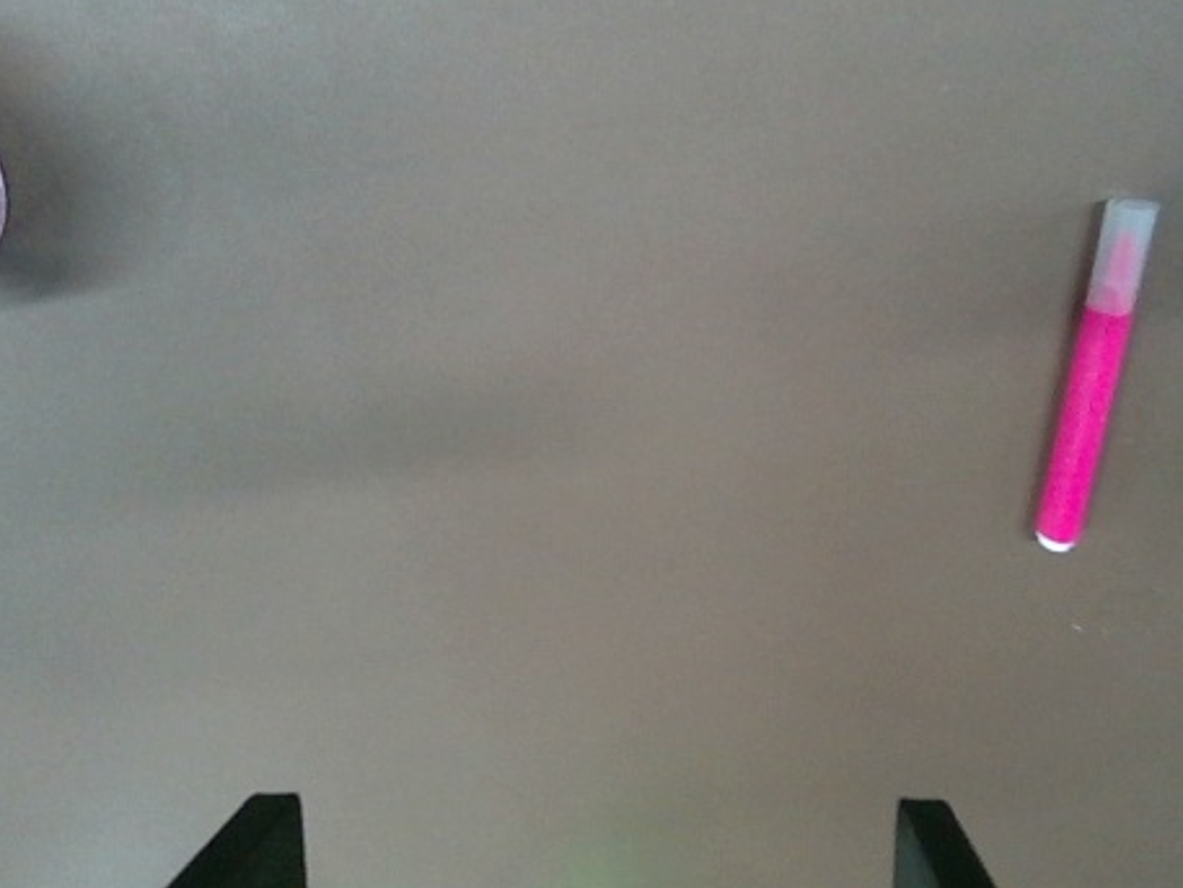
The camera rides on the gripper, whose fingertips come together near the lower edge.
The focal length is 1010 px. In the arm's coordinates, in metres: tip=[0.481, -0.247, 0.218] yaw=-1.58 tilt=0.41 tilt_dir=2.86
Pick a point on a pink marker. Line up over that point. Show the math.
Pink marker: pixel (1129, 221)
Going straight down, the gripper lands at: (703, 358)
Error right in the image ≈ 0.139 m
Error up in the image ≈ 0.053 m
Image right, in the arm's axes = (cos(yaw), sin(yaw)) = (cos(-1.58), sin(-1.58)) = (-0.009, -1.000)
Image up, in the arm's axes = (-sin(yaw), cos(yaw)) = (1.000, -0.009)
Move = error right × image right + error up × image up = 0.139 × (-0.009, -1.000) + 0.053 × (1.000, -0.009) = (0.052, -0.139) m
New position = tip + move = (0.481, -0.247) + (0.052, -0.139) = (0.533, -0.386) m
Length of the move = √(0.052² + (-0.139)²) = 0.148 m
Lined up before moving (within 0.02 m)? 0.148 ≥ 0.02, so no
